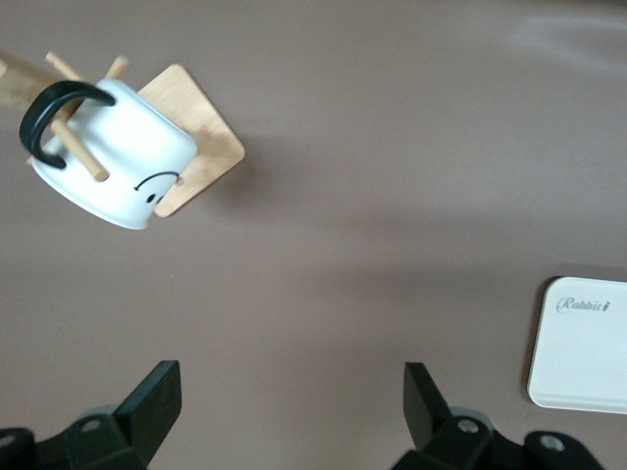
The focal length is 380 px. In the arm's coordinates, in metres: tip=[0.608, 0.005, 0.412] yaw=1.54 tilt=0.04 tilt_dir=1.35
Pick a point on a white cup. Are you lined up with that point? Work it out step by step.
White cup: pixel (144, 151)
Spot straight below the gripper: (299, 253)
Gap right in the image ≈ -0.110 m
Gap up in the image ≈ 0.118 m
Image right, in the arm's axes = (cos(yaw), sin(yaw)) = (cos(1.54), sin(1.54)) = (0.031, 1.000)
Image up, in the arm's axes = (-sin(yaw), cos(yaw)) = (-1.000, 0.031)
Move = gap right × image right + gap up × image up = -0.110 × (0.031, 1.000) + 0.118 × (-1.000, 0.031) = (-0.121, -0.106) m
New position = tip + move = (0.608, 0.005) + (-0.121, -0.106) = (0.487, -0.101) m
Distance to move = √((-0.121)² + (-0.106)²) = 0.161 m
Lined up (within 0.02 m)? 0.161 ≥ 0.02, so no
